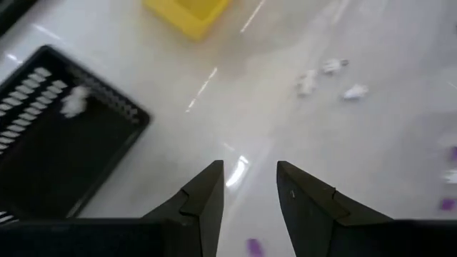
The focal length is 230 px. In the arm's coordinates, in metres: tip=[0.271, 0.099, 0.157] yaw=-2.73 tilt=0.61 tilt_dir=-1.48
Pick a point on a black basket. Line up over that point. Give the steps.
Black basket: pixel (108, 115)
Where the gripper would land: (209, 178)
Offset right in the image ≈ -0.110 m
Offset up in the image ≈ 0.065 m
Image right, in the arm's axes = (cos(yaw), sin(yaw)) = (cos(-2.73), sin(-2.73)) = (-0.916, -0.400)
Image up, in the arm's axes = (-sin(yaw), cos(yaw)) = (0.400, -0.916)
Move = offset right × image right + offset up × image up = -0.110 × (-0.916, -0.400) + 0.065 × (0.400, -0.916) = (0.127, -0.016) m
New position = tip + move = (0.271, 0.099) + (0.127, -0.016) = (0.398, 0.083) m
Distance to move = √(0.127² + (-0.016)²) = 0.128 m
Already lined up (within 0.02 m)? 0.128 ≥ 0.02, so no
